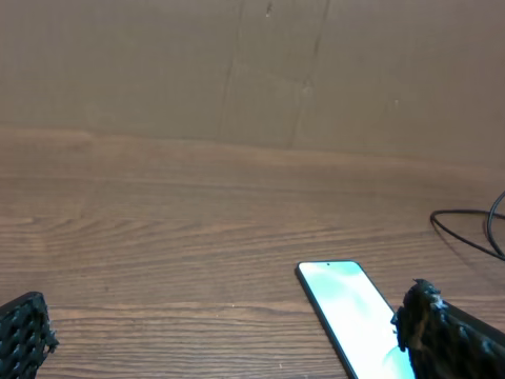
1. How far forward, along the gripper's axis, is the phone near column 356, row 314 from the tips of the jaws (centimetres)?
Approximately 16.4 centimetres
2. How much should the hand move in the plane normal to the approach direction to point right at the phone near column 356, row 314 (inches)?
Right 5.2 inches, then down 6.7 inches
